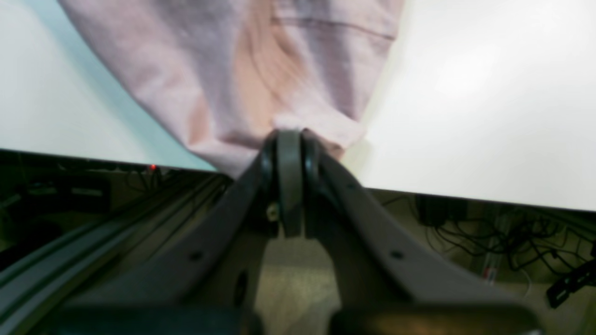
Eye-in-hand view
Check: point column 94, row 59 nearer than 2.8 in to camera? no
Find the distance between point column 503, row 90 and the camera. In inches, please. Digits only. 6.0
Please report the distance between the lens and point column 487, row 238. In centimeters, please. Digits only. 98.2
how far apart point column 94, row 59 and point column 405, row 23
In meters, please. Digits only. 0.165
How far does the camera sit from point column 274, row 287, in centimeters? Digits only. 97.0
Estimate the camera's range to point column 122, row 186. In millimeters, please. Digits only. 820
